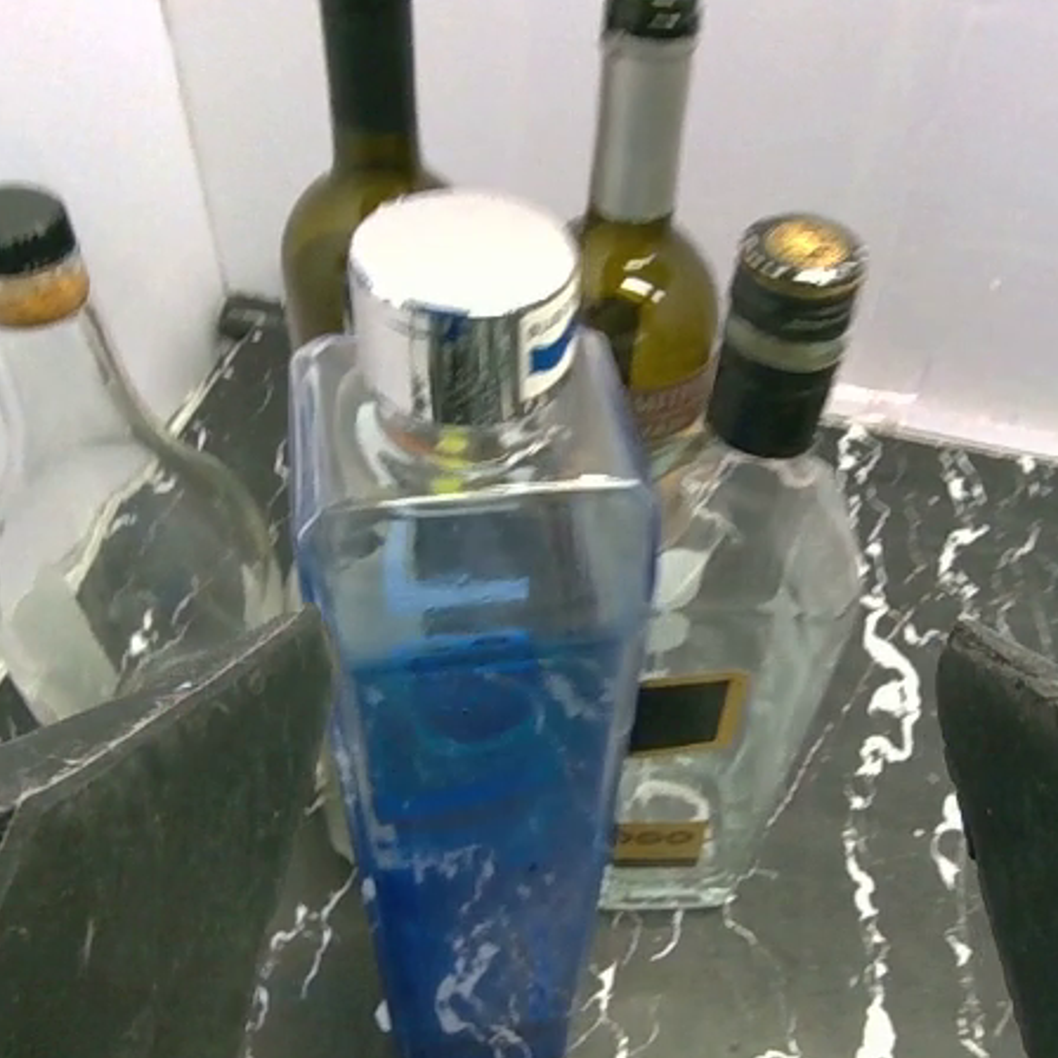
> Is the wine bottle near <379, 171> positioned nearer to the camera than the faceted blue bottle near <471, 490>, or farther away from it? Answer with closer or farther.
Farther
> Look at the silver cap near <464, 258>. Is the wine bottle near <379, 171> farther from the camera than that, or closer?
Farther
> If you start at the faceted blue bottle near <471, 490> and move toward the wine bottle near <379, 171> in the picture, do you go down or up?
Up
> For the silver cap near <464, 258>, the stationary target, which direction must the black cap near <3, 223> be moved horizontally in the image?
Right
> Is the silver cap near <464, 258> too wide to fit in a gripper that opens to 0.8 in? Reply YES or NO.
YES
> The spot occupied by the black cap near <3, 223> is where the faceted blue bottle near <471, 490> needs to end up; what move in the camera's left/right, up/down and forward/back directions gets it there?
Left by 4.9 in, up by 2.6 in, forward by 2.9 in
